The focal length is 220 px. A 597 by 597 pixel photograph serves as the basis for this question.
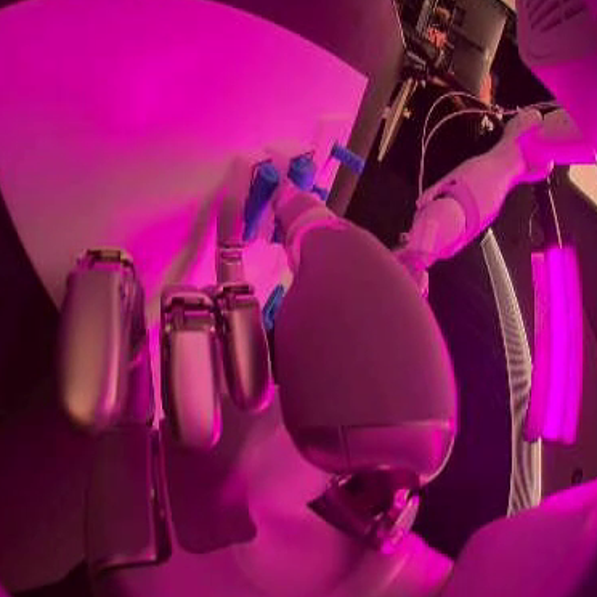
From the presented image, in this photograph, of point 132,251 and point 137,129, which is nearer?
point 137,129

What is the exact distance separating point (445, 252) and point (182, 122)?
1.396 ft

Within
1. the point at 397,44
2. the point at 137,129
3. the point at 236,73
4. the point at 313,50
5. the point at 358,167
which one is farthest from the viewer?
the point at 397,44

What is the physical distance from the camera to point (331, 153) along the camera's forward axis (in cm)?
24.5

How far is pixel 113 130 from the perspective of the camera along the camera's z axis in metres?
0.05

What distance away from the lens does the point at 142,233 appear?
8.3 centimetres

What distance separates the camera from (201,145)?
3.49 inches

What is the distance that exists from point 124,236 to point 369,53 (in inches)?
13.63

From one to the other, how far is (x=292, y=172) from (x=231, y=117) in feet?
0.19

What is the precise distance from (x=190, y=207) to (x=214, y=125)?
0.04 m

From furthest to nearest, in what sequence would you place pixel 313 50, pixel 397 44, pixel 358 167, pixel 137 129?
pixel 397 44, pixel 358 167, pixel 313 50, pixel 137 129

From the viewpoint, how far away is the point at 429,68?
1.380ft

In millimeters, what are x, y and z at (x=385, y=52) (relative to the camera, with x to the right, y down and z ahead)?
(181, -358, 280)

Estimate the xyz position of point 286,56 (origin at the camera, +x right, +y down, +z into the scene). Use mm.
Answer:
(-4, -122, 102)

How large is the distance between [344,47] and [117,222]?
0.23 meters

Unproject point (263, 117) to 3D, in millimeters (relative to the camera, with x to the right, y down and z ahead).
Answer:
(-20, -93, 118)

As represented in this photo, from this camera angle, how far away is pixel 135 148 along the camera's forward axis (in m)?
0.06

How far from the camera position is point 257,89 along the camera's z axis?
0.325 ft

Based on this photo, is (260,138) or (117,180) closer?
(117,180)

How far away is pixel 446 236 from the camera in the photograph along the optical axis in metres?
0.34

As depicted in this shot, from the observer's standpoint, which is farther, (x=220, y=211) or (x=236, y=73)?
(x=220, y=211)

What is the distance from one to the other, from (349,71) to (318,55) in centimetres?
9.1

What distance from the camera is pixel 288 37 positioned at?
93 millimetres
